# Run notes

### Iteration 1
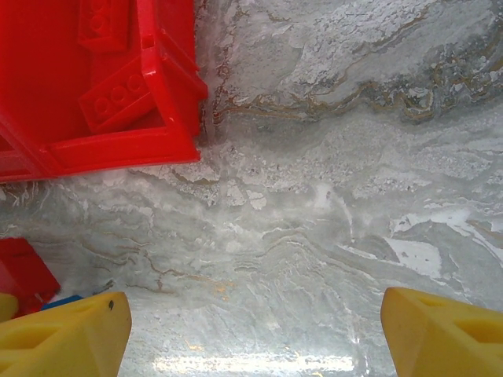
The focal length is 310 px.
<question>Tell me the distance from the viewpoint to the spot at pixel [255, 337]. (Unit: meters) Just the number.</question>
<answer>0.216</answer>
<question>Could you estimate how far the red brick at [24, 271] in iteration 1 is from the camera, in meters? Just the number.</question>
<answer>0.250</answer>
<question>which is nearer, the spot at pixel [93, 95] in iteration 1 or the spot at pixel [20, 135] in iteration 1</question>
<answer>spot at pixel [20, 135] in iteration 1</answer>

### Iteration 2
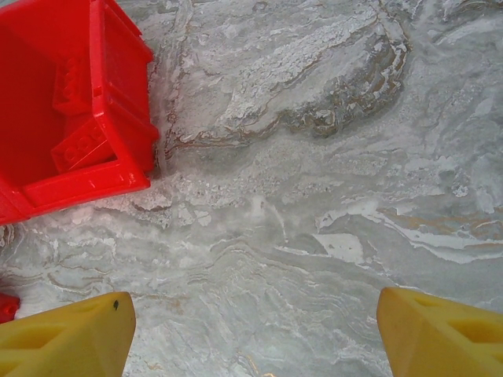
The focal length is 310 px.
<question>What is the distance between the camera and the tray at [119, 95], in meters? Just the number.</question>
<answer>0.228</answer>
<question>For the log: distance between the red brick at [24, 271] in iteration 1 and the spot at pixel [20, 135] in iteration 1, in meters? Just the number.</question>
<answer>0.118</answer>
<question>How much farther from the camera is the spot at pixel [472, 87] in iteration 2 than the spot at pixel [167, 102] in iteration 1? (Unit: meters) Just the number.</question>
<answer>0.046</answer>

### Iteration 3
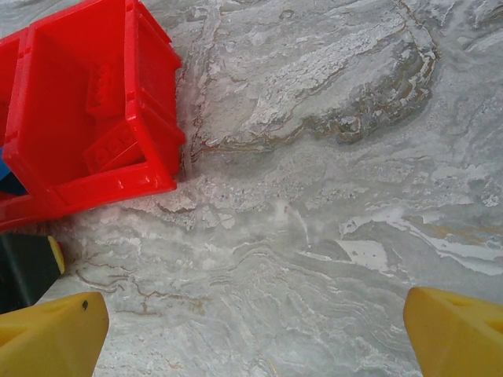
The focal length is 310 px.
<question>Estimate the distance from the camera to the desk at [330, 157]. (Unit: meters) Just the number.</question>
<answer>0.244</answer>
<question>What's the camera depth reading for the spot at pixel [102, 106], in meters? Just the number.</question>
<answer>0.307</answer>
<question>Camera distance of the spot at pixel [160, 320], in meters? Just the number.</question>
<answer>0.251</answer>

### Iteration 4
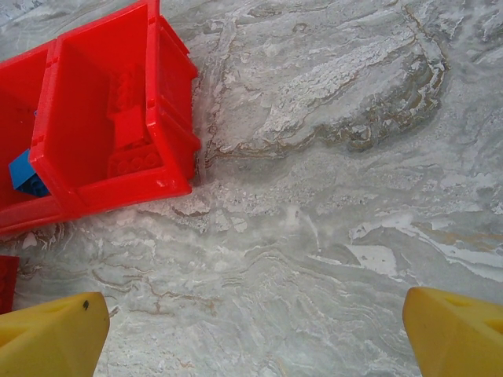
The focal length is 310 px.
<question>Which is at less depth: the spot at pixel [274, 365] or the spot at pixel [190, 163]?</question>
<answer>spot at pixel [274, 365]</answer>
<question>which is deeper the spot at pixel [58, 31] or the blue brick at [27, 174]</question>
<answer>spot at pixel [58, 31]</answer>
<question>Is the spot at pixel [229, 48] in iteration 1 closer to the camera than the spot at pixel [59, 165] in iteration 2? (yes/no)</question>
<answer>yes</answer>
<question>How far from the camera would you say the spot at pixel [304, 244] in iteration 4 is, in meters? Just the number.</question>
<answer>0.241</answer>
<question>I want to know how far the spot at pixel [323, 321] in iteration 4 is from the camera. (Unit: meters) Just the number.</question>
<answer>0.219</answer>
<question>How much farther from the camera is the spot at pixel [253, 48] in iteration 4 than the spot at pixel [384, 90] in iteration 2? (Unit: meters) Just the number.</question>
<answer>0.084</answer>
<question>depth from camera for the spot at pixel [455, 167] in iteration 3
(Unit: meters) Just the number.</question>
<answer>0.213</answer>
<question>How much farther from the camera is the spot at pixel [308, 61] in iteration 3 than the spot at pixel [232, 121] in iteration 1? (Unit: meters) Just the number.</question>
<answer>0.043</answer>
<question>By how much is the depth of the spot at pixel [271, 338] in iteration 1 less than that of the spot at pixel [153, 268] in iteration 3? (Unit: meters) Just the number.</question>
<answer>0.054</answer>
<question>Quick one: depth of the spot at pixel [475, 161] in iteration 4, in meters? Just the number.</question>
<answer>0.218</answer>
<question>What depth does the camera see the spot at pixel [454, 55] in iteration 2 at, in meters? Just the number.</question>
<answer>0.230</answer>
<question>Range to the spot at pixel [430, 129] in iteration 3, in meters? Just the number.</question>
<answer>0.225</answer>
